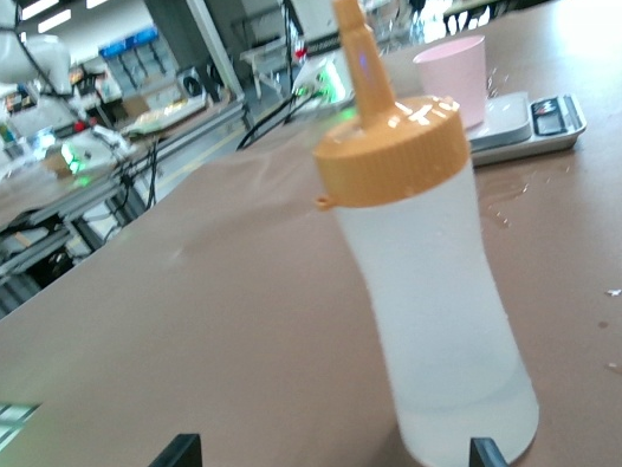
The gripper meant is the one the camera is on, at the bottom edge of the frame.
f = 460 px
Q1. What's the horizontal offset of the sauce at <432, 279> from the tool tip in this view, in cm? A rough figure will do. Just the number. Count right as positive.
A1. 3

